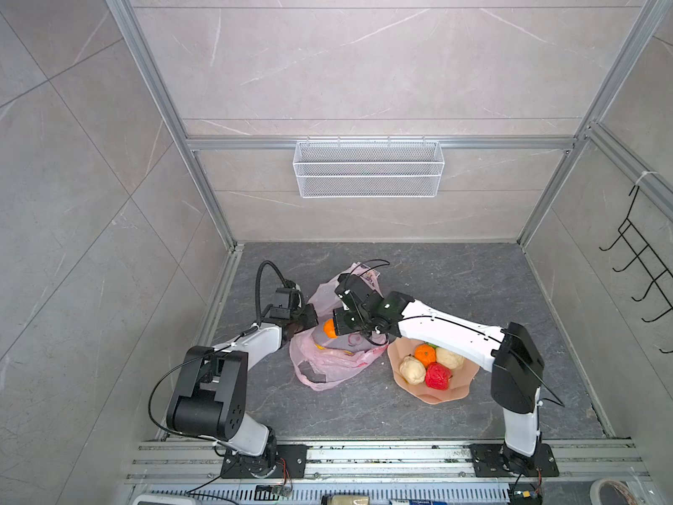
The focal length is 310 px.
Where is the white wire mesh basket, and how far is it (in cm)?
(339, 161), 93.8 cm
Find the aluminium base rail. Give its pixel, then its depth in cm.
(609, 472), 74.6 cm
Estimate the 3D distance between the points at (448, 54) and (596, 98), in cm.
44.5
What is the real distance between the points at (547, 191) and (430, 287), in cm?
52.7
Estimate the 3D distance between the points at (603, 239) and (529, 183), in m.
0.307
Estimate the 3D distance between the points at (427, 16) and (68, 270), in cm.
93.1
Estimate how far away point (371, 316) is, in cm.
62.4
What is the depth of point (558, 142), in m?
0.943
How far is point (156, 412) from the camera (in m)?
0.430
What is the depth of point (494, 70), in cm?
80.2
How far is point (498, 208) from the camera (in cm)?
115.7
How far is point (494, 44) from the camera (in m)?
0.758
